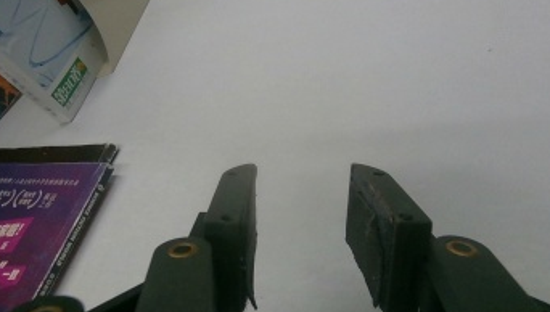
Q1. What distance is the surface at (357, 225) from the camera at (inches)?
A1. The camera is 3.7 inches from the surface at (357, 225).

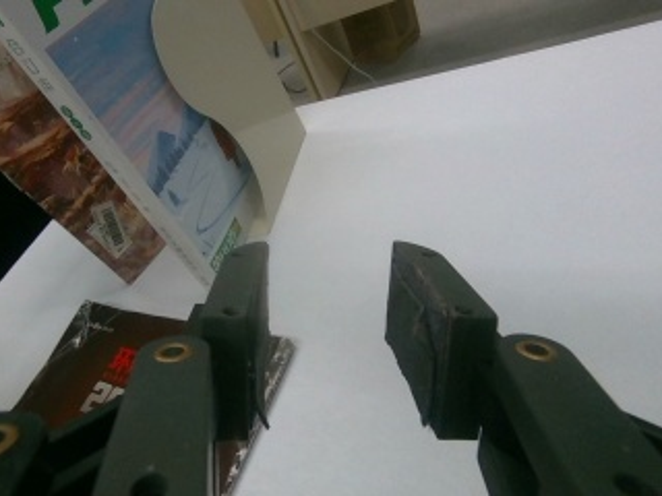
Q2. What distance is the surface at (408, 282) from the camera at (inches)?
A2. The camera is 3.6 inches from the surface at (408, 282).

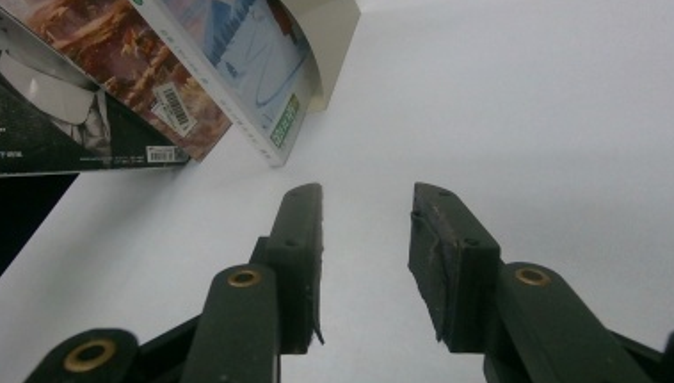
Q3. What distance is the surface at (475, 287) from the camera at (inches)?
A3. The camera is 2.9 inches from the surface at (475, 287).

